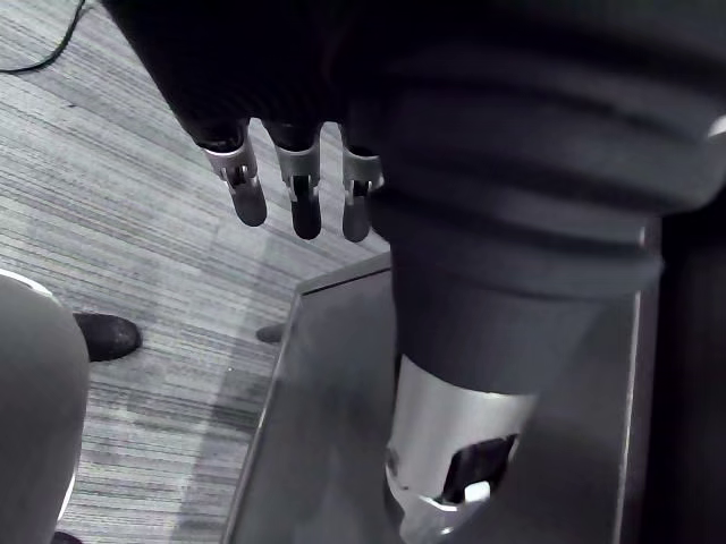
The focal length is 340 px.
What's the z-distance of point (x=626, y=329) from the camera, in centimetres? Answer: Approximately 12.3 centimetres.
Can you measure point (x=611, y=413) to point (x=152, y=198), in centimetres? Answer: Close to 63.1 centimetres.
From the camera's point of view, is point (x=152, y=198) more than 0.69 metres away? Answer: no
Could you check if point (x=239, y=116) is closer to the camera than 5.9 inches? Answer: yes
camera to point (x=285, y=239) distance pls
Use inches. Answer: Approximately 25.3 inches.
